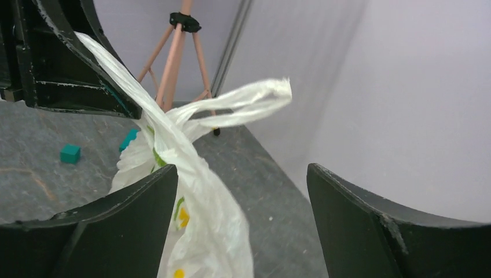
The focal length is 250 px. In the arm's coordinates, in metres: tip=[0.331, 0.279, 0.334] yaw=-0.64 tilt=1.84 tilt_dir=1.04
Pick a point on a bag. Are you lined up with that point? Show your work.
Bag: pixel (222, 249)
Going straight down, the gripper lands: below the picture
Offset right in the picture ≈ 0.026 m
Offset up in the picture ≈ 0.021 m
Picture right, in the arm's axes = (cos(yaw), sin(yaw)) = (cos(-0.64), sin(-0.64)) = (0.802, -0.597)
Picture up, in the arm's axes = (-sin(yaw), cos(yaw)) = (0.597, 0.802)
Move = offset right · picture right + offset up · picture up = 0.026 · (0.802, -0.597) + 0.021 · (0.597, 0.802) = (0.033, 0.001) m
Target = tip + move = (0.331, 0.279) + (0.033, 0.001) = (0.364, 0.280) m
Length of the move = √(0.033² + 0.001²) = 0.033 m
Lined up (within 0.02 m)? 0.033 ≥ 0.02, so no
